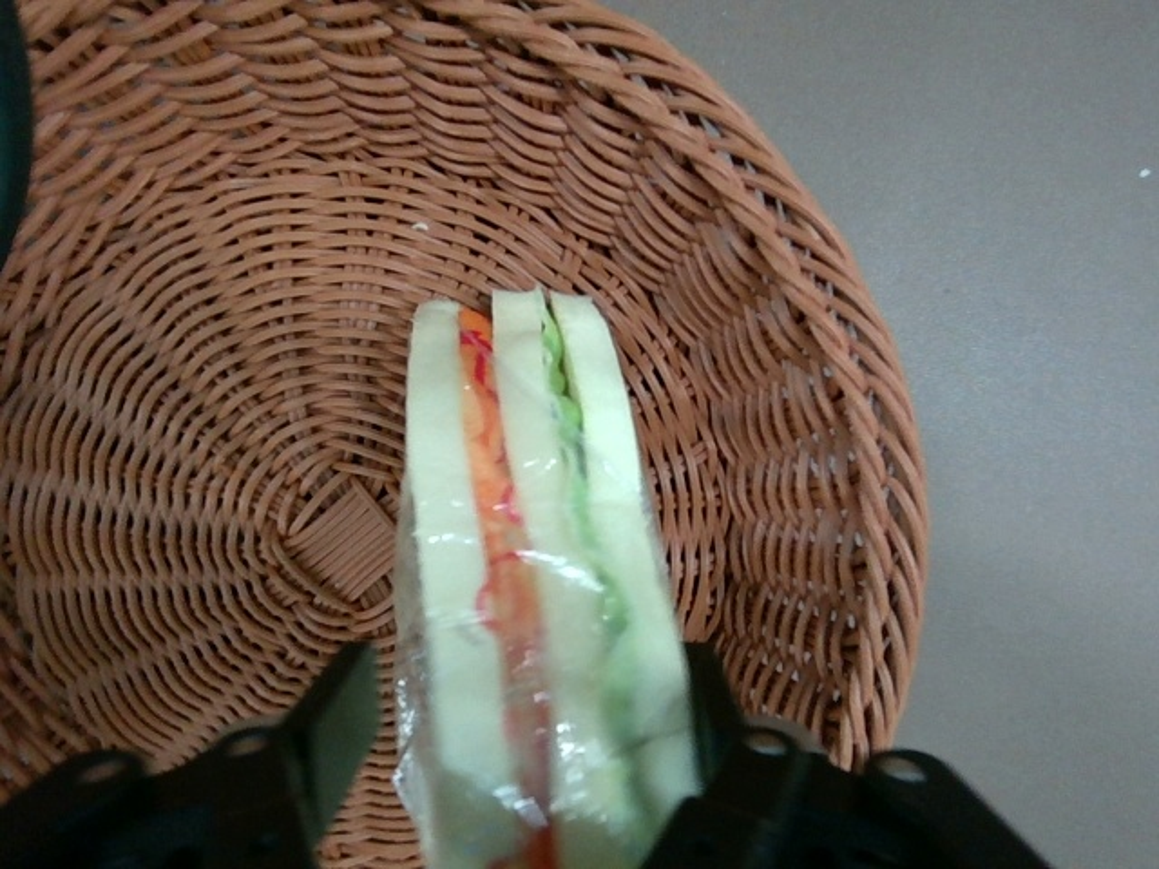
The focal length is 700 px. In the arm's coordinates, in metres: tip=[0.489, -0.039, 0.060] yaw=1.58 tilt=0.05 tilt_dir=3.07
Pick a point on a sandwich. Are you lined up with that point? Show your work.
Sandwich: at (535, 598)
Spot straight below the gripper: (532, 668)
Gap right in the image ≈ 0.003 m
Gap up in the image ≈ 0.028 m
Image right, in the arm's axes = (cos(yaw), sin(yaw)) = (cos(1.58), sin(1.58)) = (-0.009, 1.000)
Image up, in the arm's axes = (-sin(yaw), cos(yaw)) = (-1.000, -0.009)
Move = gap right × image right + gap up × image up = 0.003 × (-0.009, 1.000) + 0.028 × (-1.000, -0.009) = (-0.028, 0.003) m
Goal = tip + move = (0.489, -0.039) + (-0.028, 0.003) = (0.461, -0.036) m
Distance to move = √((-0.028)² + 0.003²) = 0.028 m
Lined up (within 0.02 m)? 0.028 ≥ 0.02, so no
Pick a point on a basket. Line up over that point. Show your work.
Basket: at (220, 324)
Spot straight below the gripper: (532, 668)
Gap right in the image ≈ -0.090 m
Gap up in the image ≈ 0.083 m
Image right, in the arm's axes = (cos(yaw), sin(yaw)) = (cos(1.58), sin(1.58)) = (-0.009, 1.000)
Image up, in the arm's axes = (-sin(yaw), cos(yaw)) = (-1.000, -0.009)
Move = gap right × image right + gap up × image up = -0.090 × (-0.009, 1.000) + 0.083 × (-1.000, -0.009) = (-0.082, -0.091) m
Goal = tip + move = (0.489, -0.039) + (-0.082, -0.091) = (0.407, -0.130) m
Distance to move = √((-0.082)² + (-0.091)²) = 0.122 m
Lined up before moving (within 0.02 m)? 0.122 ≥ 0.02, so no
